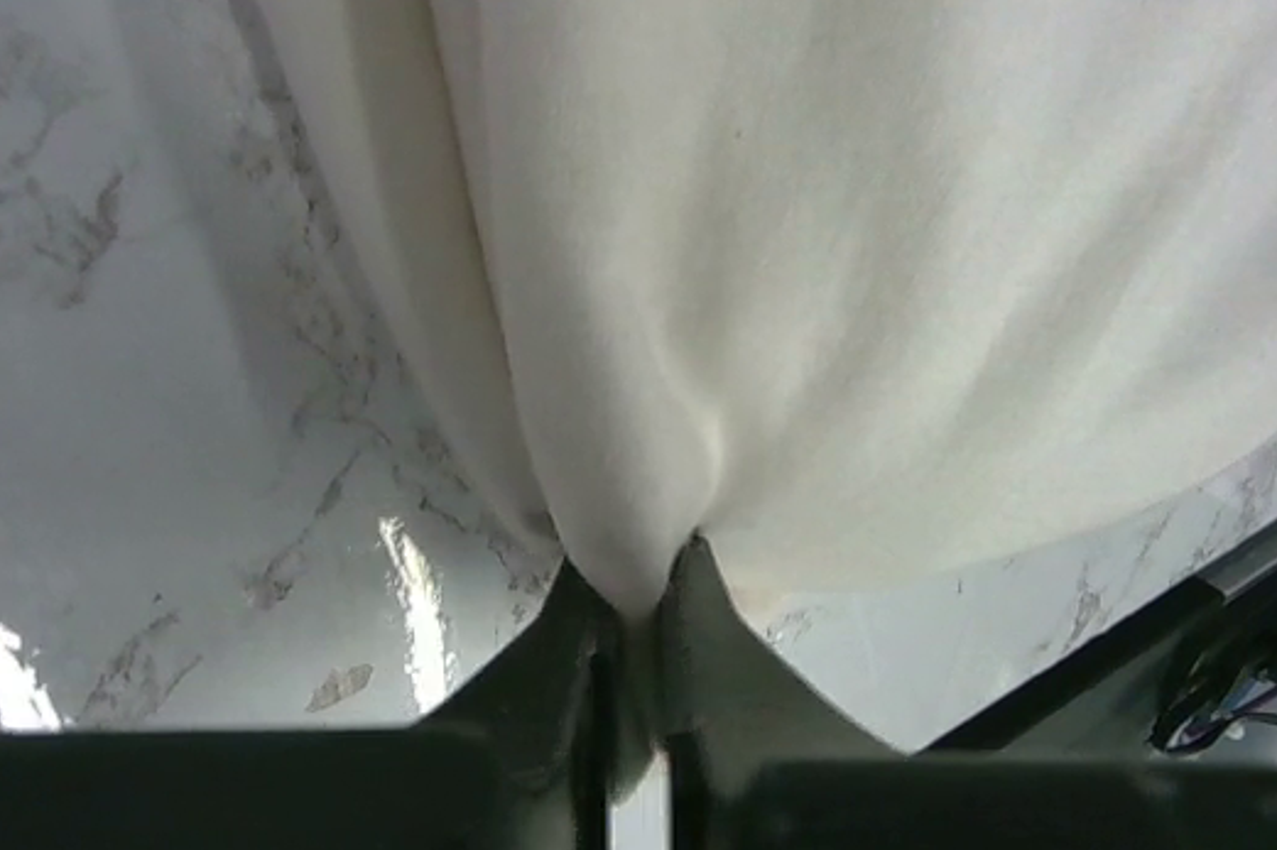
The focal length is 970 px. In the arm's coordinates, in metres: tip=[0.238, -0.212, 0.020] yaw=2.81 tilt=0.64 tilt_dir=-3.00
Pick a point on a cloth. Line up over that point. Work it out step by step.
Cloth: pixel (861, 216)
Going straight down, the gripper lands at: (603, 522)
Error right in the image ≈ 0.046 m
Error up in the image ≈ 0.043 m
Image right, in the arm's axes = (cos(yaw), sin(yaw)) = (cos(2.81), sin(2.81)) = (-0.946, 0.326)
Image up, in the arm's axes = (-sin(yaw), cos(yaw)) = (-0.326, -0.946)
Move = error right × image right + error up × image up = 0.046 × (-0.946, 0.326) + 0.043 × (-0.326, -0.946) = (-0.058, -0.026) m
Target = tip + move = (0.238, -0.212) + (-0.058, -0.026) = (0.180, -0.238) m
Distance to move = √((-0.058)² + (-0.026)²) = 0.064 m
Lined up to begin with (within 0.02 m)? 0.064 ≥ 0.02, so no
